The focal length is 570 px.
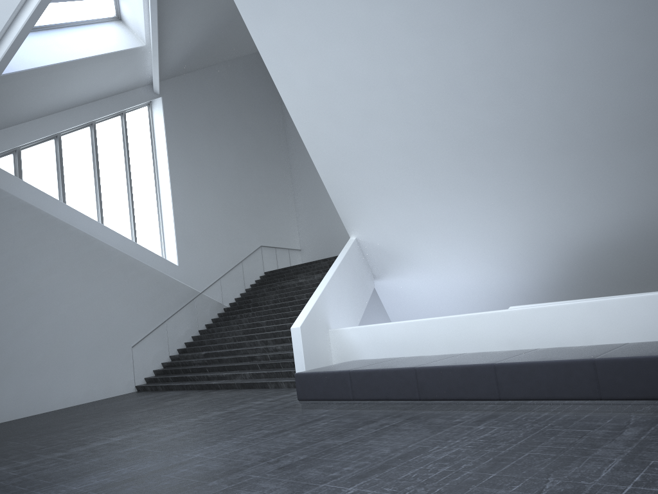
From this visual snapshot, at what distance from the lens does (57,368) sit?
14.2m

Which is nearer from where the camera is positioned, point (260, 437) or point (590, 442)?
point (590, 442)

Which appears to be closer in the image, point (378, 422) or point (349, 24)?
point (378, 422)

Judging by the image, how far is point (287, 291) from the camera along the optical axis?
19.5m

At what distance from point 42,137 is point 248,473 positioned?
12.8 meters

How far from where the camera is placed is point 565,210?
40.3 ft

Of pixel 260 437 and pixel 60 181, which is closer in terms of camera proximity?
pixel 260 437

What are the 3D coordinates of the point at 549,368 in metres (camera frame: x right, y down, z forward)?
(2.48, 1.37, 6.39)

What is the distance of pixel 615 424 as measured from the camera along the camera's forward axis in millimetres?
5468

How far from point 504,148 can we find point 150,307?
37.3ft

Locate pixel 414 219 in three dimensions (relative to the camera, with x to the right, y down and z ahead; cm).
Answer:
(229, -73, 1532)

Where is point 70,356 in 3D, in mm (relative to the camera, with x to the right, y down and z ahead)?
(-6622, 2805, 14590)

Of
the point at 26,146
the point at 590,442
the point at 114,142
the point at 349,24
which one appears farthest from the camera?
the point at 114,142

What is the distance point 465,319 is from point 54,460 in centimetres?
750

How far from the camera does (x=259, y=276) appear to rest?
23.1 meters

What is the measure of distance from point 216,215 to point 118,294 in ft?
19.0

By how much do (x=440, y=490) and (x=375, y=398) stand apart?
12.5 feet

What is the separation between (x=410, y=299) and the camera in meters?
19.3

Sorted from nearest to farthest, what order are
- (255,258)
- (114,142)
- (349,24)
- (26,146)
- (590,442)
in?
1. (590,442)
2. (349,24)
3. (26,146)
4. (114,142)
5. (255,258)

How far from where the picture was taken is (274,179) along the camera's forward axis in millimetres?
25518

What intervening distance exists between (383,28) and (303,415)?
712 centimetres

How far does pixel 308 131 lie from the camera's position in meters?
14.4

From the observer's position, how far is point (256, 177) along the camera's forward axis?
79.5ft
